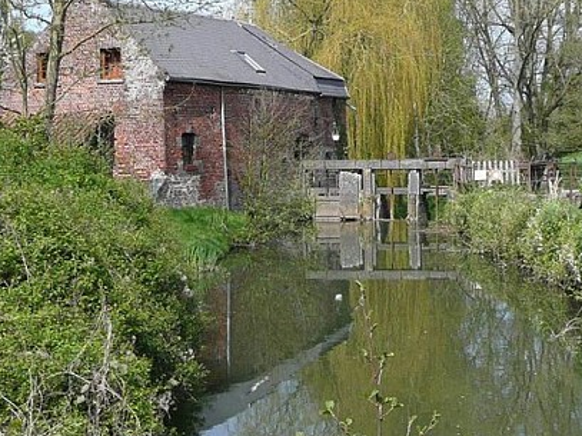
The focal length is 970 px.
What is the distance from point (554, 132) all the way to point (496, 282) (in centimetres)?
1496

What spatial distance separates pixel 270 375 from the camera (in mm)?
11207

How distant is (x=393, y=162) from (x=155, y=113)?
7971 mm

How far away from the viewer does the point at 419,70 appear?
31.5 meters

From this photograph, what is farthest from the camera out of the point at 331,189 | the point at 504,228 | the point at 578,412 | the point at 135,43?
the point at 331,189

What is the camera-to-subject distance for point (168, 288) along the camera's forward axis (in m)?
8.96

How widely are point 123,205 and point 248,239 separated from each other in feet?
45.6

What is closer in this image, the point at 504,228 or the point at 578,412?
the point at 578,412

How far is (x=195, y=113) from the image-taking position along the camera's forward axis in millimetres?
26716

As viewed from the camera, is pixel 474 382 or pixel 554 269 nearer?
pixel 474 382

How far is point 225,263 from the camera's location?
810 inches

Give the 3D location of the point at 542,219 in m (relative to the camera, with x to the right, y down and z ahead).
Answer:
(4.60, 0.03, 17.44)

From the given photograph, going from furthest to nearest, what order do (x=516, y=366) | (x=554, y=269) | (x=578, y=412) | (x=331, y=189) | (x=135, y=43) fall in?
(x=331, y=189) > (x=135, y=43) > (x=554, y=269) > (x=516, y=366) > (x=578, y=412)

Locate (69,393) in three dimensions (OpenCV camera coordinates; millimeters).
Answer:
(-1249, 993, 5614)

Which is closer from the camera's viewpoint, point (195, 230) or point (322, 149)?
point (195, 230)

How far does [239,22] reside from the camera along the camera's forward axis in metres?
32.6

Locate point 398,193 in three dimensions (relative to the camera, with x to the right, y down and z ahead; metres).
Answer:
(3.49, -0.79, 31.32)

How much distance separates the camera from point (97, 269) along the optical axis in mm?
7321

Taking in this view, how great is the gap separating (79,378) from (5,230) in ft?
7.33

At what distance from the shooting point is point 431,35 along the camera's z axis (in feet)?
105

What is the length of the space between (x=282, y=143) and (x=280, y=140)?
0.10 m

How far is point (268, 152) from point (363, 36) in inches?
268

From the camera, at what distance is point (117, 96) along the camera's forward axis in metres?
26.4
